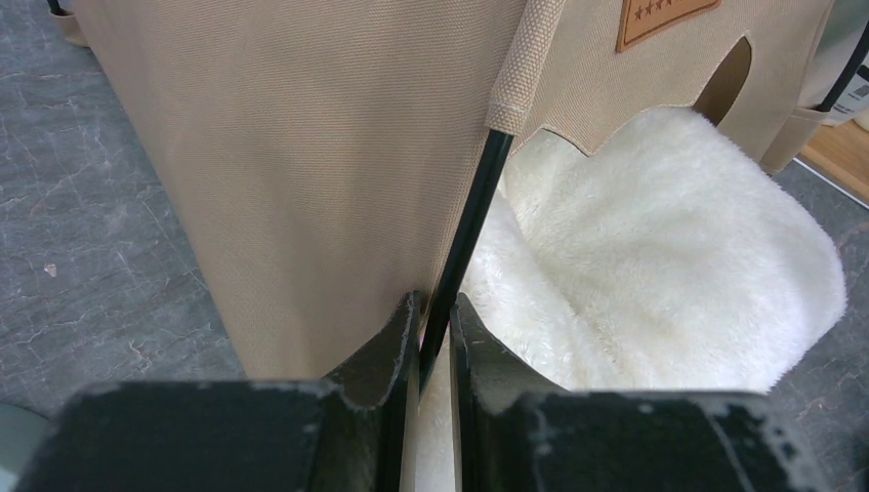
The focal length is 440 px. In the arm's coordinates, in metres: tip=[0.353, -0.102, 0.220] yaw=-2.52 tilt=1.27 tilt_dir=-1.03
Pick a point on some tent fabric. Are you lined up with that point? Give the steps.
Tent fabric: at (315, 108)
Where the gripper would land if lowered vertically: (436, 302)
Error right in the image ≈ -0.046 m
Error up in the image ≈ 0.061 m
Image right, in the arm's axes = (cos(yaw), sin(yaw)) = (cos(-2.52), sin(-2.52)) = (-0.813, -0.582)
Image up, in the arm's axes = (-sin(yaw), cos(yaw)) = (0.582, -0.813)
Move = error right × image right + error up × image up = -0.046 × (-0.813, -0.582) + 0.061 × (0.582, -0.813) = (0.073, -0.023) m
New position = tip + move = (0.353, -0.102) + (0.073, -0.023) = (0.426, -0.125) m
Distance to move = √(0.073² + (-0.023)²) = 0.077 m
Lined up (within 0.02 m)? 0.077 ≥ 0.02, so no
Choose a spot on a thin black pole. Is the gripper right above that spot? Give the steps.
Thin black pole: at (499, 140)
Where the gripper would land if lowered vertically: (436, 302)
Error right in the image ≈ 0.001 m
Error up in the image ≈ 0.025 m
Image right, in the arm's axes = (cos(yaw), sin(yaw)) = (cos(-2.52), sin(-2.52)) = (-0.813, -0.582)
Image up, in the arm's axes = (-sin(yaw), cos(yaw)) = (0.582, -0.813)
Move = error right × image right + error up × image up = 0.001 × (-0.813, -0.582) + 0.025 × (0.582, -0.813) = (0.014, -0.021) m
New position = tip + move = (0.353, -0.102) + (0.014, -0.021) = (0.367, -0.123) m
Distance to move = √(0.014² + (-0.021)²) = 0.025 m
Lined up (within 0.02 m)? 0.025 ≥ 0.02, so no
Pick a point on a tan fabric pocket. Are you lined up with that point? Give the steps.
Tan fabric pocket: at (797, 130)
Where the gripper would land if lowered vertically: (436, 302)
Error right in the image ≈ 0.241 m
Error up in the image ≈ 0.132 m
Image right, in the arm's axes = (cos(yaw), sin(yaw)) = (cos(-2.52), sin(-2.52)) = (-0.813, -0.582)
Image up, in the arm's axes = (-sin(yaw), cos(yaw)) = (0.582, -0.813)
Move = error right × image right + error up × image up = 0.241 × (-0.813, -0.582) + 0.132 × (0.582, -0.813) = (-0.119, -0.248) m
New position = tip + move = (0.353, -0.102) + (-0.119, -0.248) = (0.234, -0.350) m
Distance to move = √((-0.119)² + (-0.248)²) = 0.275 m
Lined up (within 0.02 m)? 0.275 ≥ 0.02, so no
